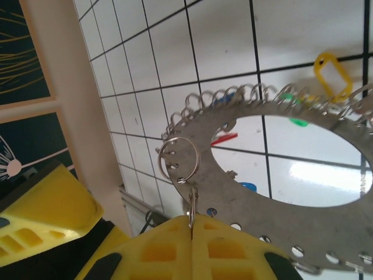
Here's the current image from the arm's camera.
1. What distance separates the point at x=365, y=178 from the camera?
The camera is separated from the point at x=365, y=178 by 21.3 cm.
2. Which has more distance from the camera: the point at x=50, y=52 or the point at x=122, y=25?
Comparing the point at x=50, y=52 and the point at x=122, y=25, the more distant object is the point at x=50, y=52.
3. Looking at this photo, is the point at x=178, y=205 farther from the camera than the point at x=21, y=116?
No
